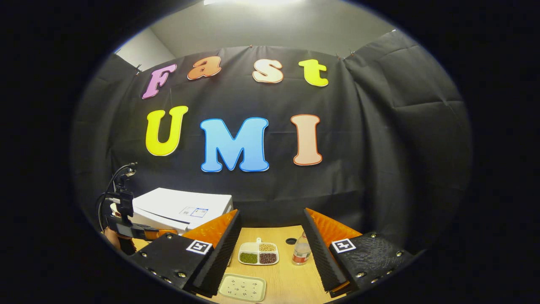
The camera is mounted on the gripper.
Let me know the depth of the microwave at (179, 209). The microwave at (179, 209) lies at roughly 0.357 meters from the camera.
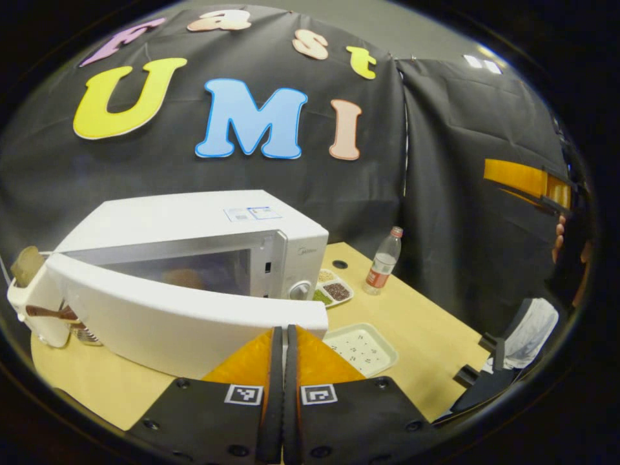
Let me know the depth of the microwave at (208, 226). The microwave at (208, 226) lies at roughly 0.275 meters from the camera.
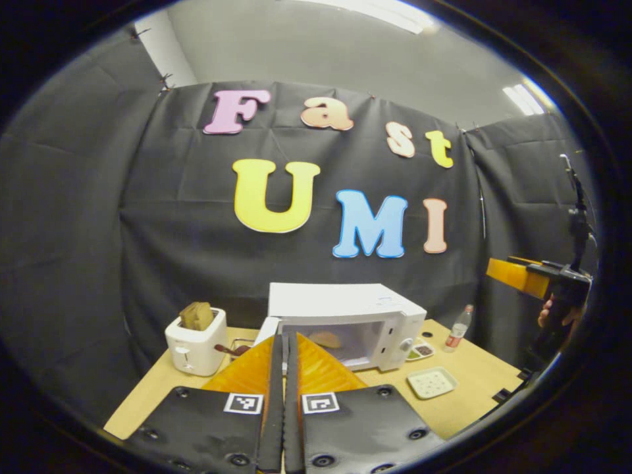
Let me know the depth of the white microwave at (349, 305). The white microwave at (349, 305) lies at roughly 0.535 meters from the camera.
